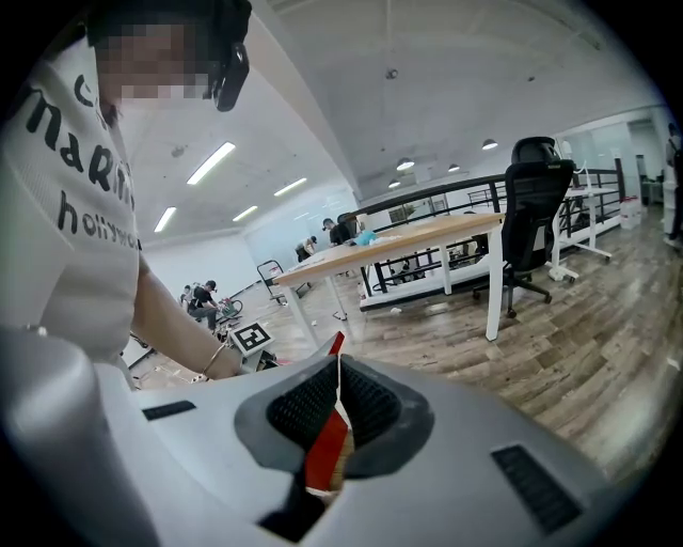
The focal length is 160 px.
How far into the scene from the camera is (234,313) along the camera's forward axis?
11.219 ft

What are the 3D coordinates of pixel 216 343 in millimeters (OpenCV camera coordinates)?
(-214, 114, 227)

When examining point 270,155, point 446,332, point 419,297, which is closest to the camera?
point 446,332

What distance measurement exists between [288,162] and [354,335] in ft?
18.245

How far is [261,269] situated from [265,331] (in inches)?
119.74

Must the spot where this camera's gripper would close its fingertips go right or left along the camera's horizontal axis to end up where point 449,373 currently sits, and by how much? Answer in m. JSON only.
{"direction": "right", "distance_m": 0.624}

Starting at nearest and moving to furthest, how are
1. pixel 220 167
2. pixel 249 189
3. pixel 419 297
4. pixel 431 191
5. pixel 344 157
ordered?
pixel 431 191 < pixel 419 297 < pixel 344 157 < pixel 220 167 < pixel 249 189

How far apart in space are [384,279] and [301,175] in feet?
17.738

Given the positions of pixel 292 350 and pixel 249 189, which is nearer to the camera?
pixel 292 350

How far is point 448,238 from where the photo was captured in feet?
2.110

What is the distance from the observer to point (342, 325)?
162.4 centimetres

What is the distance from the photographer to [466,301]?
120.9cm

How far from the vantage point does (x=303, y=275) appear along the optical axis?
31.86 inches

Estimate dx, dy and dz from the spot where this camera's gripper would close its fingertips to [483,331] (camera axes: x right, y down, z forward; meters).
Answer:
(0.988, 0.318, 0.747)

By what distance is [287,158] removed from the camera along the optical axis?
4.218 metres

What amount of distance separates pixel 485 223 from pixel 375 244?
1.799 feet

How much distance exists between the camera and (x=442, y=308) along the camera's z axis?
1.281m

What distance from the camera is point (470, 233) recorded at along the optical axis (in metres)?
0.616

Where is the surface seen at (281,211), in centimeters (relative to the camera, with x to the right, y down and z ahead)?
(-226.7, -255.1, 575.1)

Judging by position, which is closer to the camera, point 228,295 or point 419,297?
point 419,297

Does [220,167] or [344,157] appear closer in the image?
[344,157]

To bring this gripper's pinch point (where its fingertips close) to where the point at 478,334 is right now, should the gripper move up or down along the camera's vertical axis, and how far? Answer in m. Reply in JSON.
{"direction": "down", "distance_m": 0.336}

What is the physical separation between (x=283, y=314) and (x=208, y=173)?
4.207 metres

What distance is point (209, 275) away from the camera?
5032 millimetres

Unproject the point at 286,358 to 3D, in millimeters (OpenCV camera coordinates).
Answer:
(-503, 763, 1384)

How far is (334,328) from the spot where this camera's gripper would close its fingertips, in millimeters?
1579

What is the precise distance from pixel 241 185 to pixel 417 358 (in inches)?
252.82
